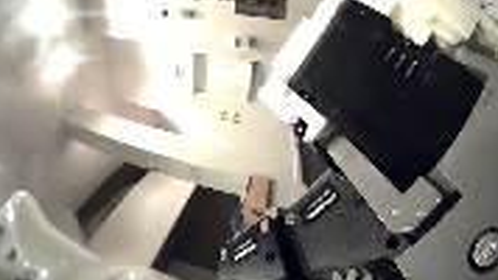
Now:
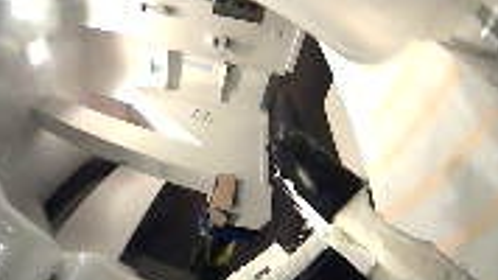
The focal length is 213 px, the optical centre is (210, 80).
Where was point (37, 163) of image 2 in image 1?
[69, 174]
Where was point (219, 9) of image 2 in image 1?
[241, 9]
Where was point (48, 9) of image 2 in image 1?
[69, 23]
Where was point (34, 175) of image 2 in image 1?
[67, 185]
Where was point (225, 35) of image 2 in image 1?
[248, 33]
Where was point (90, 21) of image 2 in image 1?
[112, 30]
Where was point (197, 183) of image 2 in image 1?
[229, 185]
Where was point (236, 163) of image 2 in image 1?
[268, 164]
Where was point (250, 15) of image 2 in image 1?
[272, 12]
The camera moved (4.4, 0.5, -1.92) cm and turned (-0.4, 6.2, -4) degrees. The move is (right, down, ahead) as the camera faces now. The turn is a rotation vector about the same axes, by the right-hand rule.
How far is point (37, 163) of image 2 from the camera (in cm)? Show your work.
Match in image 1: (69, 174)
Lens distortion: too large to triangulate
Depth by eye ≈ 328.9 cm
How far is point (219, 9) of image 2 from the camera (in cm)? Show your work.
Match in image 1: (241, 9)
Lens distortion: small
Without the rotation = (241, 9) rotated by (0.4, -6.2, 4) degrees = (223, 10)
Disparity in x = 223 - 219 = 4 px, too small to triangulate
Depth by eye ≈ 289.5 cm
